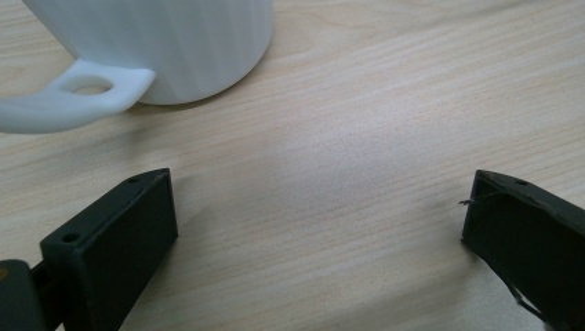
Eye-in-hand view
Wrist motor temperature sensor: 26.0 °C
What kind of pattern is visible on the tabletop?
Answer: The tabletop displays a light wood-grain pattern.
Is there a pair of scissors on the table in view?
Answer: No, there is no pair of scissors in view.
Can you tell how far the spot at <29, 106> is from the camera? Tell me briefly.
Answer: It's roughly 2.9 inches from the lens.
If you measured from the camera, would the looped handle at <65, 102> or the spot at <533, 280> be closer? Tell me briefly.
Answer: The spot at <533, 280>, by the look of it.
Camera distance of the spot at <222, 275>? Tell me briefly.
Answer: Its depth is about 3.7 inches.
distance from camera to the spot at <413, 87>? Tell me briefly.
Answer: It's about 4.9 inches away.
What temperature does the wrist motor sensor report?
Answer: The wrist motor sensor reports a temperature of 26.0 °C.
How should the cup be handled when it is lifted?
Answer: The cup should be gripped gently and securely and kept upright.
